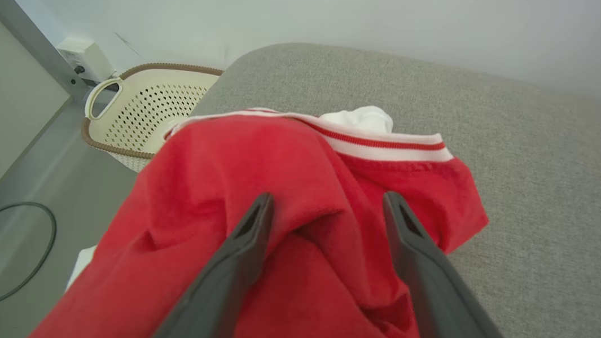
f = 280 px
The camera is separated from the spot at pixel (506, 26) by 31.9 centimeters.
Along the camera's viewing axis, the spot at pixel (530, 79) is 35.5 centimeters out.
The spot at pixel (559, 35) is at a depth of 30.3 centimeters.
Seen from the camera, of the spot at pixel (162, 11) and the spot at pixel (416, 79) the further one is the spot at pixel (162, 11).
Seen from the camera, of the spot at pixel (498, 179) and the spot at pixel (538, 97) the further one is the spot at pixel (538, 97).
